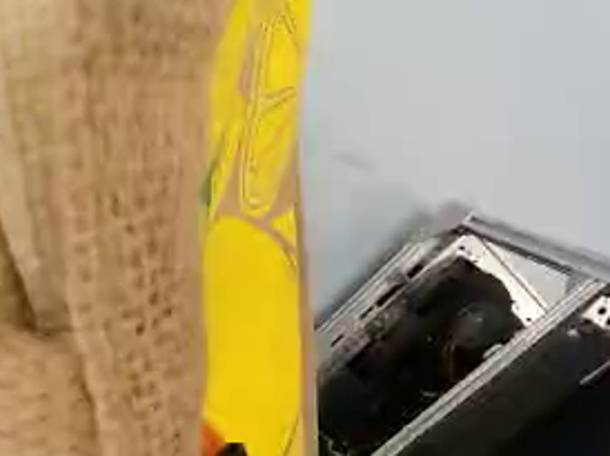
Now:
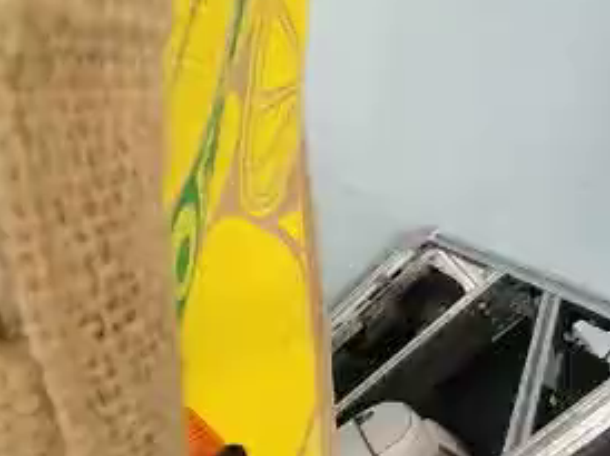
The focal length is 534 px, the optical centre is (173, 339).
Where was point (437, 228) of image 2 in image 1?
[473, 209]
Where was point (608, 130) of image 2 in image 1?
out of view
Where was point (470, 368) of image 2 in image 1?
[551, 424]
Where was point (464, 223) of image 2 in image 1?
[498, 198]
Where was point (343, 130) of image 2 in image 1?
[342, 74]
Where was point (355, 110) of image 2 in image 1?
[357, 45]
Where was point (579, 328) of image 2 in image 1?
out of view
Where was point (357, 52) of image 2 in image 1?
out of view
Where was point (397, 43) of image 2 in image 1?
out of view
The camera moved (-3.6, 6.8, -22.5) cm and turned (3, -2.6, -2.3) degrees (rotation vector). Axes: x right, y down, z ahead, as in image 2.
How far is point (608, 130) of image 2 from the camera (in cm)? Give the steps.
Match in image 1: out of view, so can't triangulate
Depth: about 83.6 cm
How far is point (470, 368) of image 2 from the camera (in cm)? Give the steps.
Match in image 1: (551, 424)
Lens distortion: small
Corrected for the turn = (551, 424) rotated by (-3, 2.6, 2.3) degrees = (588, 473)
Parallax in x = 588 - 470 = 118 px
Pixels from centre = 588 - 173 = 415 px
Depth = (focal length * move right - pixels from centre * move ahead) / parallax = (534 * (-3.6) - 415 * (-22.5)) / 118 = (-1922.4 - (-9337.5)) / 118 = 7415.1 / 118 = 62.8 cm
